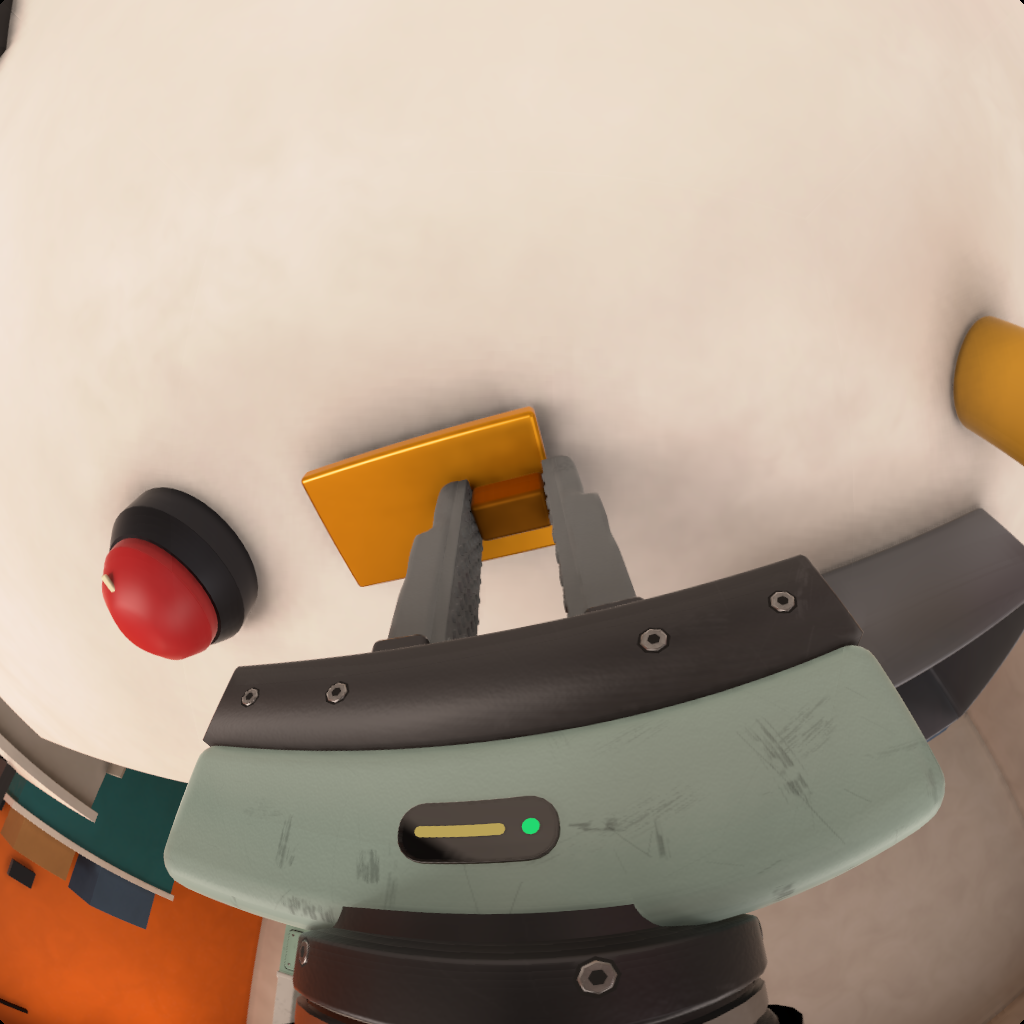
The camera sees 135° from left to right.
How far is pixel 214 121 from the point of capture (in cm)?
8.6

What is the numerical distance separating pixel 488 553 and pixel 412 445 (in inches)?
2.03

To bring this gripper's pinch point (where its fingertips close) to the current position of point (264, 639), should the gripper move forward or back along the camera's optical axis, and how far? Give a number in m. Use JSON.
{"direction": "forward", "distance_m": 0.069}

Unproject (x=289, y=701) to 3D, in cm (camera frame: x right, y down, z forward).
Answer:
(-3.8, 3.3, 6.3)

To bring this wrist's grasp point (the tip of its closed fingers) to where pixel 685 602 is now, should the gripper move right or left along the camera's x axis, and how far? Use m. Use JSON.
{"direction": "right", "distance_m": 0.026}

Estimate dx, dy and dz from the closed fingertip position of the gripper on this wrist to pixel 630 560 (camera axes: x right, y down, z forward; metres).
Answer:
(0.055, 0.029, 0.041)

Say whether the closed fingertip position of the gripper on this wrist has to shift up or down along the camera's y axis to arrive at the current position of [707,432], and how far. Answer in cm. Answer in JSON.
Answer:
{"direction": "up", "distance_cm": 2.5}

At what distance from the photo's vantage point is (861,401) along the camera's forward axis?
0.15 m

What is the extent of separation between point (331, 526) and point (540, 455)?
8.5 cm

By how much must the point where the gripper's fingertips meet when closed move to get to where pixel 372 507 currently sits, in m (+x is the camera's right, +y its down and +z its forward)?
(-0.051, 0.005, 0.003)

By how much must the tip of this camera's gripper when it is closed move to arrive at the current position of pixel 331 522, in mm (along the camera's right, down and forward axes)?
(-69, 11, 6)

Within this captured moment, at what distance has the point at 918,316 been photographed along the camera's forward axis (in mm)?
126

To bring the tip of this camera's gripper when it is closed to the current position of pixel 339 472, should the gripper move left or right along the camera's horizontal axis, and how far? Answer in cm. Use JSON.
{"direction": "left", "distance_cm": 6.2}

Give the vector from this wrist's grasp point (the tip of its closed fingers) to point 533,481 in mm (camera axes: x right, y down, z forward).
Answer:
(7, -3, -12)

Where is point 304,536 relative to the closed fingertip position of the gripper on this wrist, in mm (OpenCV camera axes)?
(-95, 18, 31)

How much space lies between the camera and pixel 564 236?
0.12 metres

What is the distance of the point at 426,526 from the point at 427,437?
0.114ft

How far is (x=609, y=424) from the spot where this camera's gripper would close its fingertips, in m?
0.05

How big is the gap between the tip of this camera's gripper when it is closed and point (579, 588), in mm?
69

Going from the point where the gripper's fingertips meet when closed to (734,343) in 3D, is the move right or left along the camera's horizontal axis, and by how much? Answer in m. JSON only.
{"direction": "right", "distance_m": 0.084}
